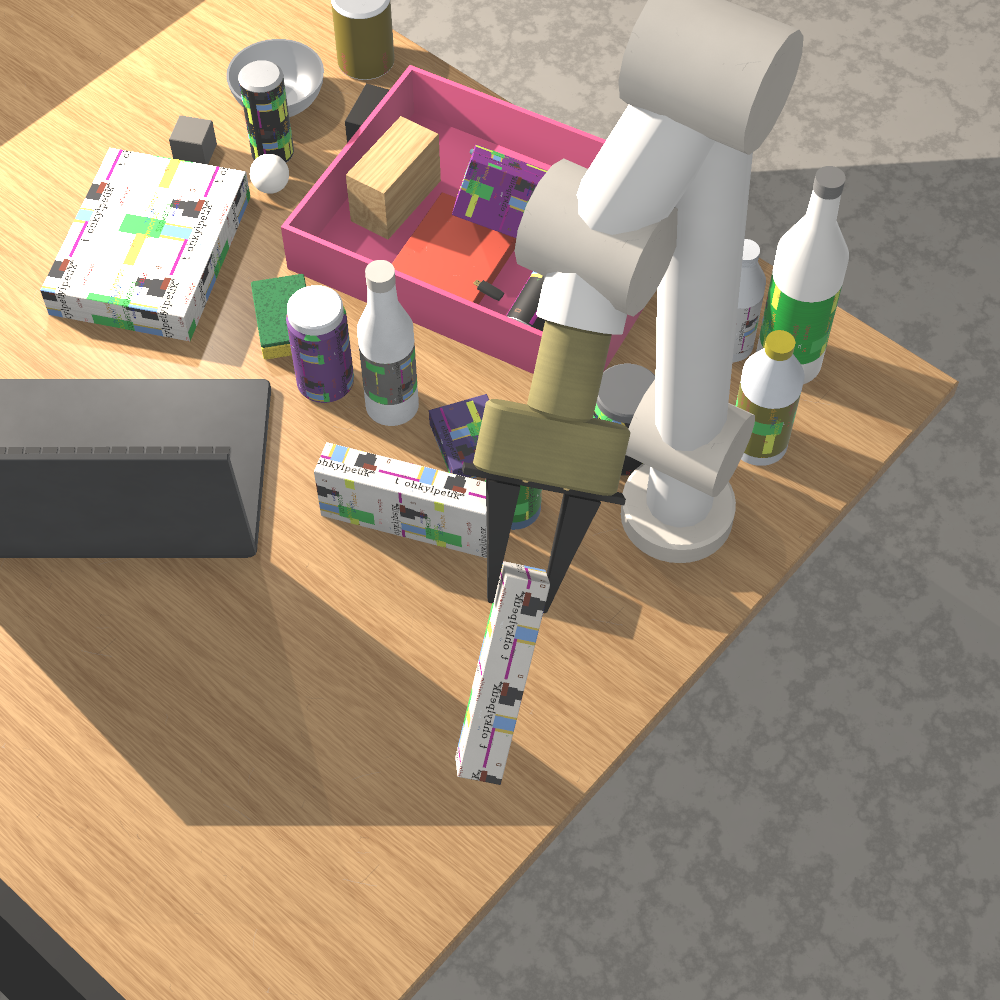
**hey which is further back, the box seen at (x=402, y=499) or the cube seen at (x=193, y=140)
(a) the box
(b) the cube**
b

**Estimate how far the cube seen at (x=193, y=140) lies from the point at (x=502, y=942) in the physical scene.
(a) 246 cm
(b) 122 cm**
b

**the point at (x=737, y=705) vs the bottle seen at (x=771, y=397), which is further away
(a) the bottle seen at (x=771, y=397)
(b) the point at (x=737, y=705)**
b

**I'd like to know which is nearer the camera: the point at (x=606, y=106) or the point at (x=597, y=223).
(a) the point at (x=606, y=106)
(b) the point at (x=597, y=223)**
b

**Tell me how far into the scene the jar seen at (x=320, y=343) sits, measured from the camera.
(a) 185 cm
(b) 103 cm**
a

